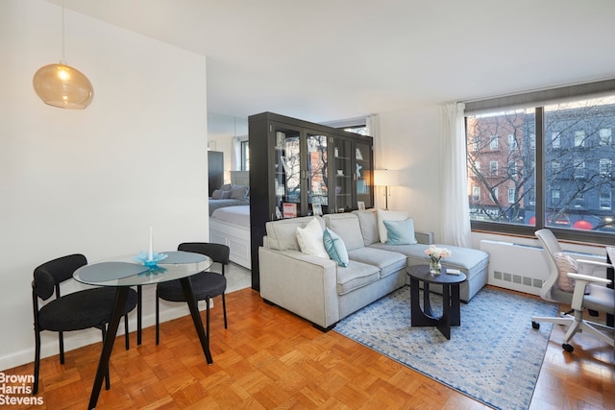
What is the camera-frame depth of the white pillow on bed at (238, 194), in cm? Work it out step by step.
Opposite edges: (230, 193), (248, 193)
Real size across the view ~ 35.9 cm
Apparent size = 248 - 230 = 18 px
Focal length ~ 290 px
Depth = focal length * real size / apparent size = 290 * 35.9 / 18 = 578.4 cm
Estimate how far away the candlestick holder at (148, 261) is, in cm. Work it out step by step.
Opposite edges: (134, 256), (166, 257)
Real size across the view ~ 23.2 cm
Apparent size = sqrt((166 - 134)**2 + (257 - 256)**2) = 32 px
Depth = focal length * real size / apparent size = 290 * 23.2 / 32 = 210.2 cm
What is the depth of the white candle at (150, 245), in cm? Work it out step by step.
Opposite edges: (150, 226), (150, 260)
Real size across the view ~ 24.4 cm
Apparent size = 260 - 226 = 34 px
Depth = focal length * real size / apparent size = 290 * 24.4 / 34 = 208.1 cm
